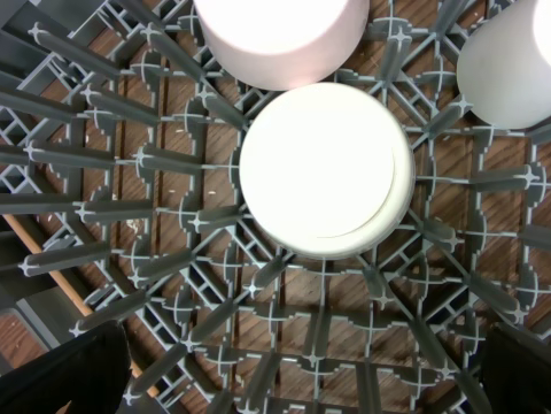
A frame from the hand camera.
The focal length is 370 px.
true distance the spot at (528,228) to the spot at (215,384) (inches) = 11
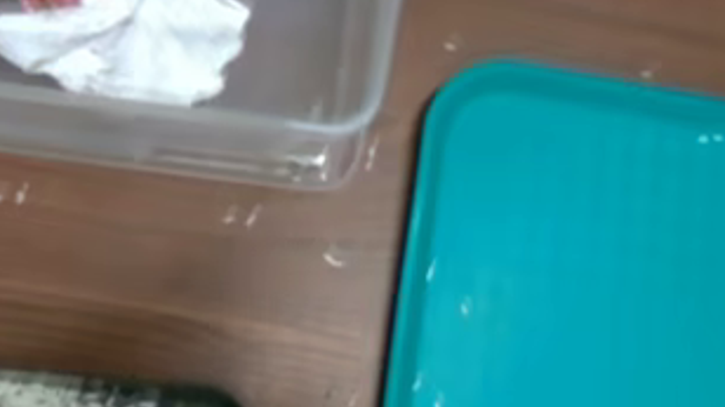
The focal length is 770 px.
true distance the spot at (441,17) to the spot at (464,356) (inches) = 8
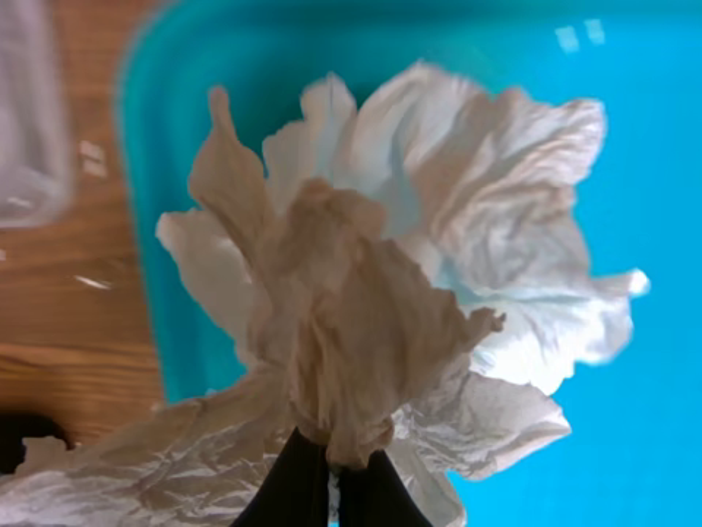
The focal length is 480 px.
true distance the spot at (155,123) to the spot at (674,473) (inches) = 12
